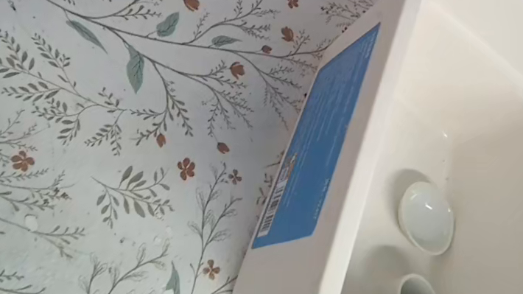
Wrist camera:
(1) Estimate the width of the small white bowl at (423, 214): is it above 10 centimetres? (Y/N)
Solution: N.
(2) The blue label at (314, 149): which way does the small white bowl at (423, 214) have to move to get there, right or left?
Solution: Left.
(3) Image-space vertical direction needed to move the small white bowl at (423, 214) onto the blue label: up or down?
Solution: Up.
